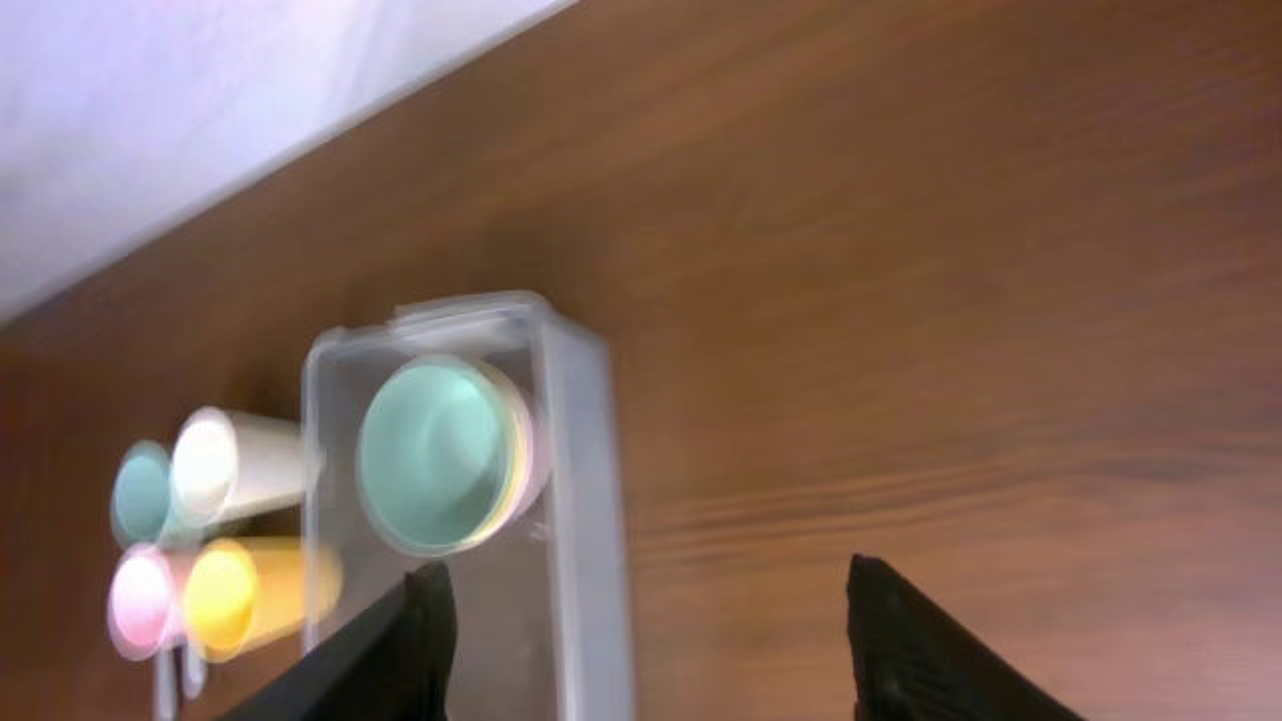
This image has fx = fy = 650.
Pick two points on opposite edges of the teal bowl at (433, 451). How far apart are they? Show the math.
Actual span ≈ 12.4 cm
Edges: (434, 357), (434, 553)
Span in the image = 553 − 357 = 196 px
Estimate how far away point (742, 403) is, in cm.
40.5
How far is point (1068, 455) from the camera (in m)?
0.330
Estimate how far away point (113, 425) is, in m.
0.679
